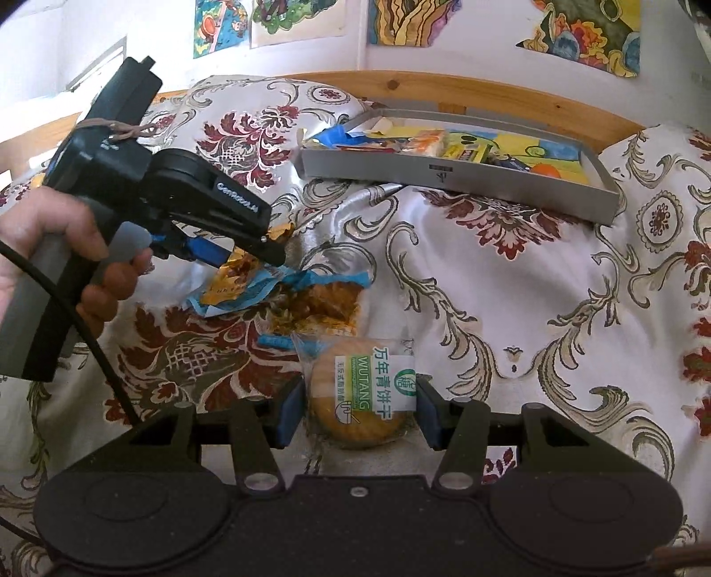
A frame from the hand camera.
What's the distance from my viewpoint to the spot at (343, 87)? (in cm) Answer in a sentence.
The estimated depth of the spot at (343, 87) from the camera is 52.1 cm.

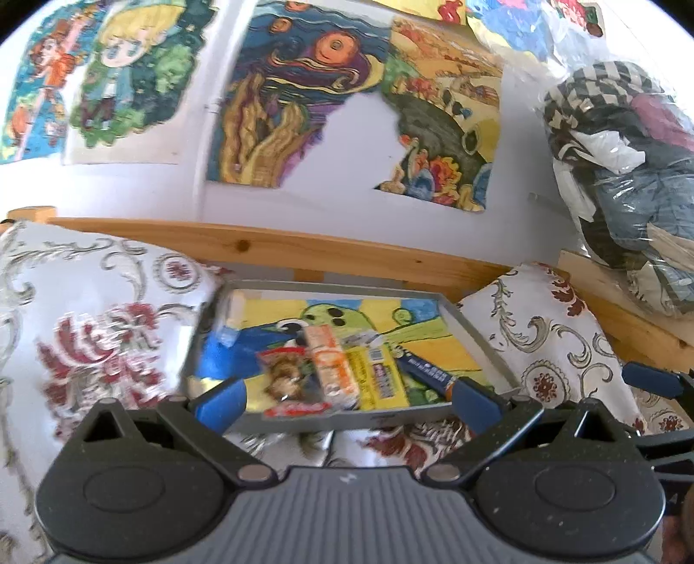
What's the distance from my viewpoint to the spot at (290, 46)? (in cm) Answer in a sentence.
The estimated depth of the spot at (290, 46) from the camera is 41.6 cm.

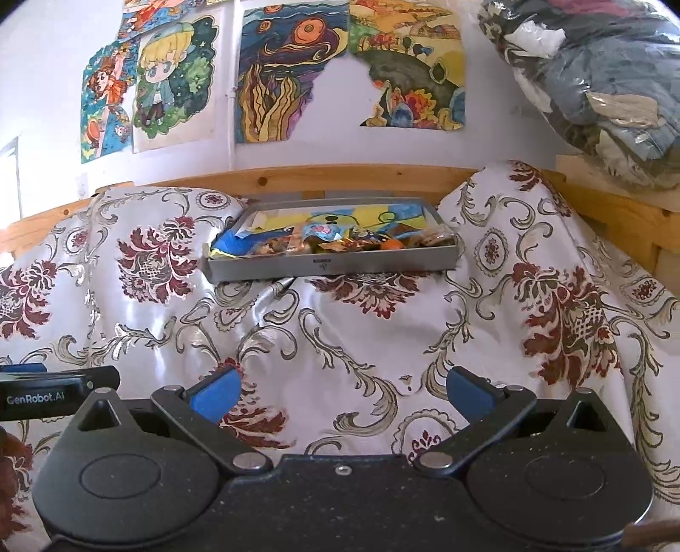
What's the distance from my viewpoint to the spot at (361, 384)? (in cm) Answer in a sentence.
The estimated depth of the spot at (361, 384) from the camera is 31.2 cm.

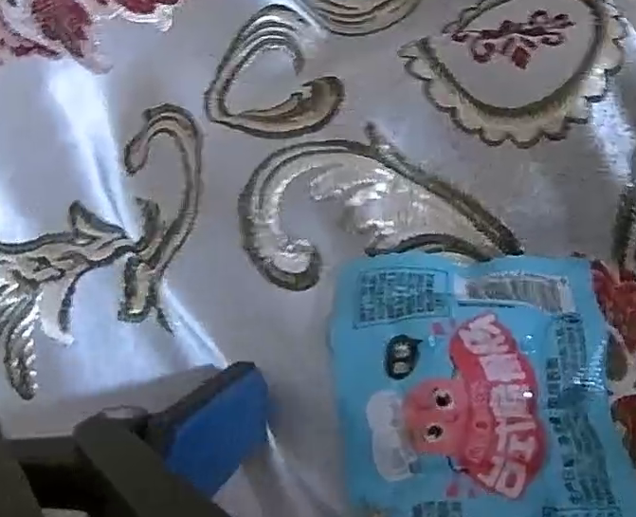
What's the distance from my viewpoint to the spot at (544, 38)? (in cm) Answer in a sentence.
The estimated depth of the spot at (544, 38) from the camera is 18.0 cm.

